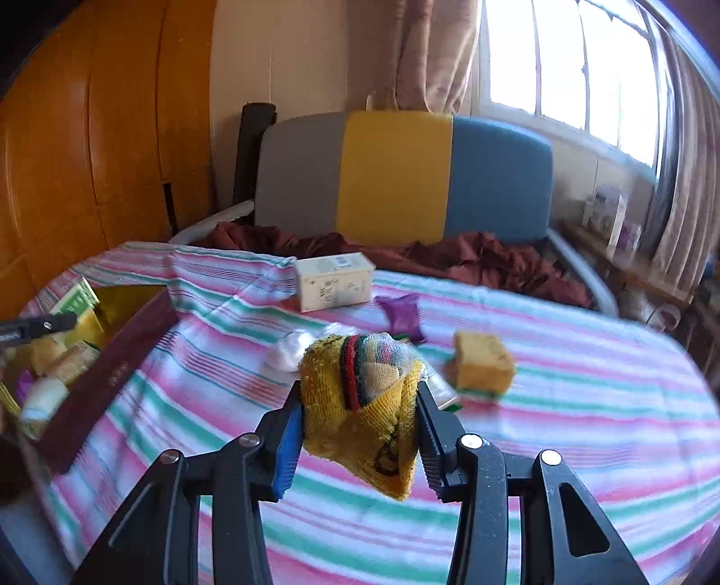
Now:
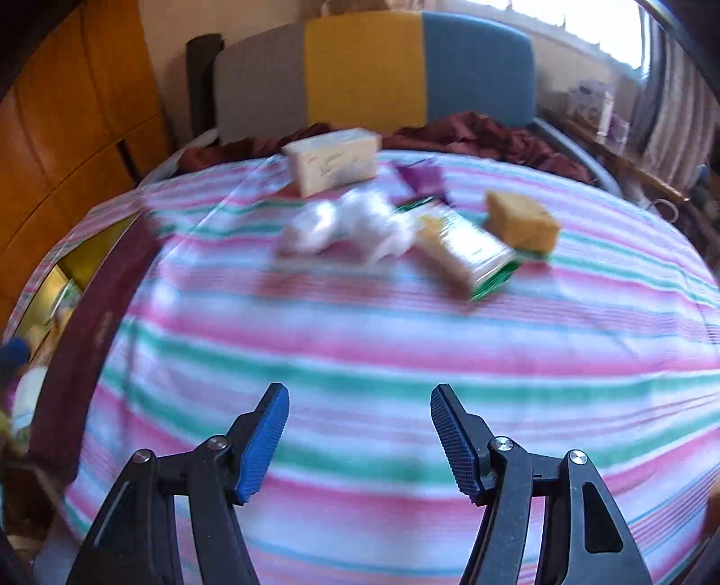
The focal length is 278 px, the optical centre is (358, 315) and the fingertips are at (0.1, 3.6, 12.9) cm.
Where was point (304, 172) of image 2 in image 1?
[304, 292]
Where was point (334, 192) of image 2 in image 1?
[327, 313]
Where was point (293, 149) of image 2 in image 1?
[298, 268]
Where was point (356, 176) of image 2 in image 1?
[350, 300]
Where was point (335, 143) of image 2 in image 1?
[334, 268]
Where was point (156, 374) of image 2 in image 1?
[155, 428]
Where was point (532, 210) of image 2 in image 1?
[492, 353]
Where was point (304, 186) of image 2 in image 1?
[303, 304]
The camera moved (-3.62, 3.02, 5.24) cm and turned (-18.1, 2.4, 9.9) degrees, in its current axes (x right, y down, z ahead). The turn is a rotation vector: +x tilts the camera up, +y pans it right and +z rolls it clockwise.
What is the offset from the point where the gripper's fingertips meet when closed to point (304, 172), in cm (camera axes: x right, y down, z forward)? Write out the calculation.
In image 1: (304, 292)
Lens distortion: too large to triangulate
Depth by eye ≈ 25.3 cm
Right of the camera ≈ -5.5 cm
Down from the camera ≈ -14.6 cm
Offset = (right, down, depth) − fingertips = (-5.5, -14.6, 25.3) − (0.1, 3.6, 12.9) = (-5.6, -18.2, 12.4) cm
Between the fingers? no
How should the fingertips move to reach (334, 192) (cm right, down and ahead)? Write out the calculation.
In image 1: (327, 313)
Lens distortion: too large to triangulate
Depth by eye ≈ 28.0 cm
Right of the camera ≈ -2.6 cm
Down from the camera ≈ -13.4 cm
Offset = (right, down, depth) − fingertips = (-2.6, -13.4, 28.0) − (0.1, 3.6, 12.9) = (-2.7, -17.0, 15.1) cm
Between the fingers? no
